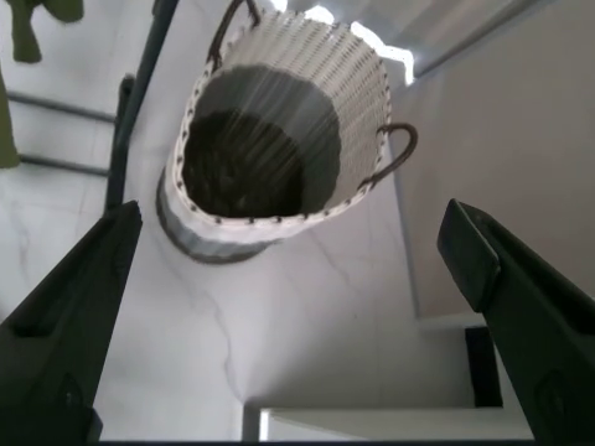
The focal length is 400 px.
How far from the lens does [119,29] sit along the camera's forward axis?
1.012 m

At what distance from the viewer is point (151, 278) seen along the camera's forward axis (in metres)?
0.878

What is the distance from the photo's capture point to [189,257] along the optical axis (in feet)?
3.064

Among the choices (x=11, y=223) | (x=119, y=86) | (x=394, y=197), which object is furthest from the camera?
(x=394, y=197)

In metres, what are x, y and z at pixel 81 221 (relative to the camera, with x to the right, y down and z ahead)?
(-0.473, -0.005, 0.834)

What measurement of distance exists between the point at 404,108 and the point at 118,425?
126.8 cm

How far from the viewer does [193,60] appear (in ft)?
3.633

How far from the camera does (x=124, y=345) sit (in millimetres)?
811

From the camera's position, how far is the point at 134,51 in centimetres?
101.9

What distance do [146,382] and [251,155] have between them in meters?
0.594

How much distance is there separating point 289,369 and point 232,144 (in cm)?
58.3

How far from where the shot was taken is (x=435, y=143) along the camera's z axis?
130.5 cm

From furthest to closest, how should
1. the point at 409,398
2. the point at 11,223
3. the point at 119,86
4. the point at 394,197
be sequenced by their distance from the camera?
the point at 394,197
the point at 409,398
the point at 119,86
the point at 11,223

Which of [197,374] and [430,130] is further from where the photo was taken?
[430,130]

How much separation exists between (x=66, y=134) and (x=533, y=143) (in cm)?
115.1

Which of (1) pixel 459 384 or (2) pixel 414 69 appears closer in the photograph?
(1) pixel 459 384

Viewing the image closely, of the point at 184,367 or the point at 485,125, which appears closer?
the point at 184,367

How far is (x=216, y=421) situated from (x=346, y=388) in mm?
362

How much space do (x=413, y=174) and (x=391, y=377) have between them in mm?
634

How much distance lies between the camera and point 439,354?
4.142ft

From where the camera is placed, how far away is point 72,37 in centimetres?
93.9

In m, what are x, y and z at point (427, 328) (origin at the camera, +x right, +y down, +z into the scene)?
(0.384, 0.317, 1.239)

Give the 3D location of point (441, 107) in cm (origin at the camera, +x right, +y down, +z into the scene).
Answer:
(45.3, -36.9, 131.2)
